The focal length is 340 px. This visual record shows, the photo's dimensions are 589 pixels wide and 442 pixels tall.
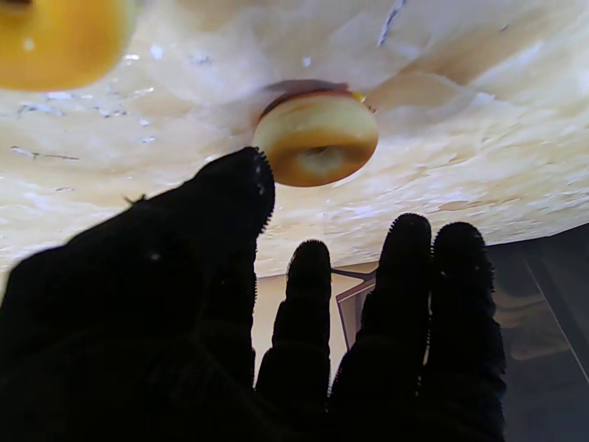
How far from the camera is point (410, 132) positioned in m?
0.155

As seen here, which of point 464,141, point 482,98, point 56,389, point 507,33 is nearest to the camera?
point 56,389

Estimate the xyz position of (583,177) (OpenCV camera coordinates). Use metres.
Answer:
(0.223, -0.033, 0.269)

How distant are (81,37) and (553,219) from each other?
50.0 cm

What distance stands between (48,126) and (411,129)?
14.3cm

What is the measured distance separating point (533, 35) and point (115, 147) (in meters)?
0.149

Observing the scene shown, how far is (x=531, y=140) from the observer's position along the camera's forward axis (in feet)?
0.611

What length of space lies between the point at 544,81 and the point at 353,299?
1.484ft

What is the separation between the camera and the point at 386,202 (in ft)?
0.823

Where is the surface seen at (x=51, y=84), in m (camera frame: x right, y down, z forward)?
(-0.054, -0.030, 0.071)

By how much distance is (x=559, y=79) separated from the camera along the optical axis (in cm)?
13.4

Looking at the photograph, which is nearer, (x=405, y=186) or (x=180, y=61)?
(x=180, y=61)

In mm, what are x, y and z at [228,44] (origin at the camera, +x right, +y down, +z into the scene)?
(-18, -48, 91)

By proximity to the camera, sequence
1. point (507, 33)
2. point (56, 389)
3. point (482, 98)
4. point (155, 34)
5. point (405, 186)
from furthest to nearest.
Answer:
point (405, 186) > point (482, 98) > point (507, 33) > point (155, 34) > point (56, 389)

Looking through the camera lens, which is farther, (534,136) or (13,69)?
(534,136)

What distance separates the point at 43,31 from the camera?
6.2 cm

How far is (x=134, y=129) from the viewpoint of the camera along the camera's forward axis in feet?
0.392

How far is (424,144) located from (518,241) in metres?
0.518

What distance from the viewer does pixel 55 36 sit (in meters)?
0.063

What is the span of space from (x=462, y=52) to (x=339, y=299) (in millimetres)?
474

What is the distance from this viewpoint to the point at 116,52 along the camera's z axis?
0.070 meters

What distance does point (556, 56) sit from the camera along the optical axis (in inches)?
4.75
